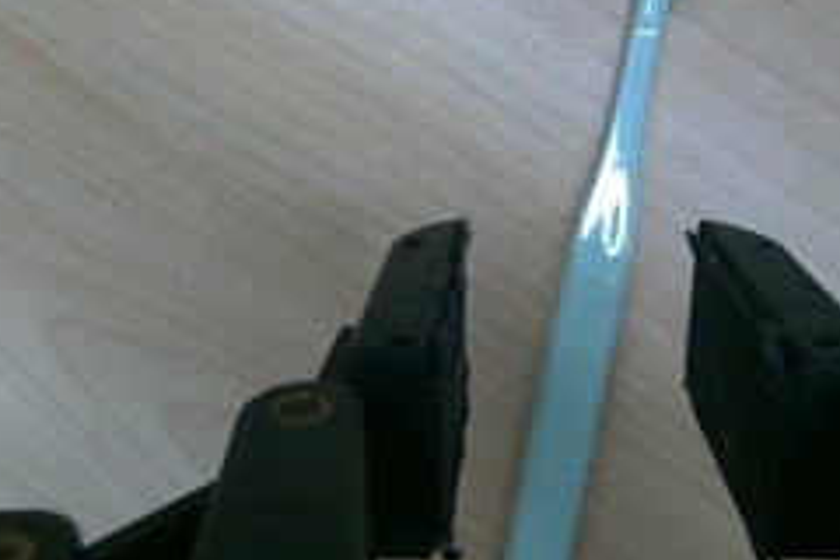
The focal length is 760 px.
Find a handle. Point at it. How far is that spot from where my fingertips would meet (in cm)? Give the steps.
Where the fingertips would meet: pixel (576, 278), depth ≈ 11.2 cm
Handle: pixel (582, 288), depth ≈ 15.1 cm
Ahead = object depth − fingertip depth = 15.1 − 11.2 = 3.9 cm
Right of the fingertips ≈ 0.4 cm
Down from the fingertips ≈ 0.4 cm
Straight-line distance = √(ahead² + right² + down²) = √(3.9² + 0.4² + 0.4²) = 3.9 cm
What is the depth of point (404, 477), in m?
0.075
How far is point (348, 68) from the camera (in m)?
0.150
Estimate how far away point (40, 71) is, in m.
0.149
